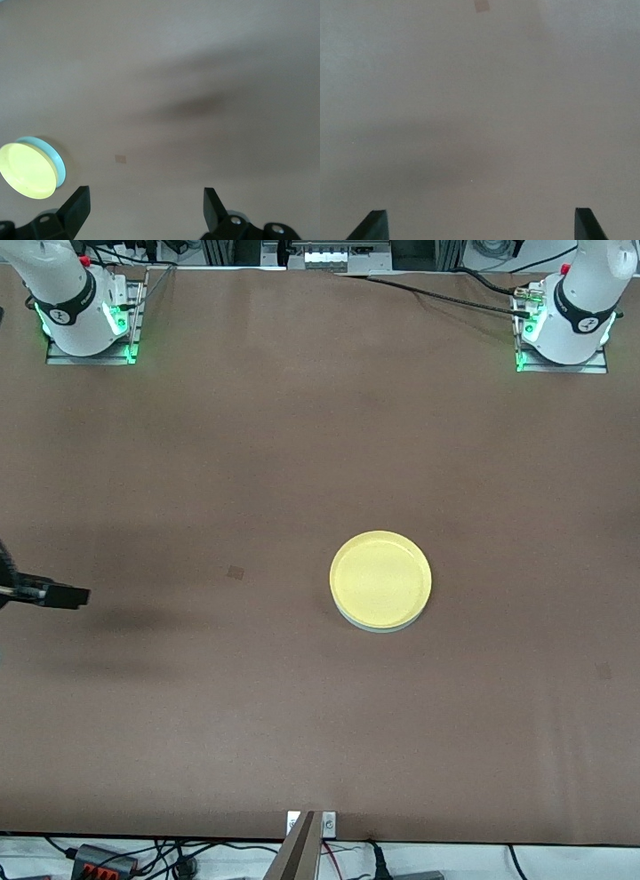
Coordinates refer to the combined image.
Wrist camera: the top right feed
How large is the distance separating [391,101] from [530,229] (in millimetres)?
346

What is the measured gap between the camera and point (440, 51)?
0.549m

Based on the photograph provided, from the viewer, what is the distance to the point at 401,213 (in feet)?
2.025

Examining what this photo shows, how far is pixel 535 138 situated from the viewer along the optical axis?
0.563 m

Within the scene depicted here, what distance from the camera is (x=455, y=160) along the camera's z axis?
586 mm

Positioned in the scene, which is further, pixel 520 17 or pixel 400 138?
pixel 400 138

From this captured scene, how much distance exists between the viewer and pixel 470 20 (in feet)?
1.750

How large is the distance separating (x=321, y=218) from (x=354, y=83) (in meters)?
0.270

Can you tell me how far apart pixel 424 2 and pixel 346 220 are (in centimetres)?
43.3

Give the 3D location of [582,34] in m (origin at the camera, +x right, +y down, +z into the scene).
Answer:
(0.176, -0.146, 0.520)

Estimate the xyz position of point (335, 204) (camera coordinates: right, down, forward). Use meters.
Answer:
(-0.272, 0.158, 0.626)

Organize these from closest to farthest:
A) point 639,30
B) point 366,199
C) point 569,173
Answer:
1. point 639,30
2. point 569,173
3. point 366,199

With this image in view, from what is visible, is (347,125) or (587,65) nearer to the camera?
(587,65)

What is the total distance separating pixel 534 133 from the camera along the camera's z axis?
0.562 metres

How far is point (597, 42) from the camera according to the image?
0.521 meters

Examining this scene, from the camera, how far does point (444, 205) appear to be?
1.987 ft

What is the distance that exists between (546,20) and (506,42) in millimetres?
76

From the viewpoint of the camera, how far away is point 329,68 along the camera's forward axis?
0.574 meters

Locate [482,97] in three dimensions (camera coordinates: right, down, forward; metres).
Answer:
(0.005, -0.041, 0.558)

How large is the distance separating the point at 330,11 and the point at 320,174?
0.299 metres

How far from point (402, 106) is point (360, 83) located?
0.085 metres

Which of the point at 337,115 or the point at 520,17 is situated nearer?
the point at 520,17

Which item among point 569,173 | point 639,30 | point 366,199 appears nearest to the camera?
point 639,30
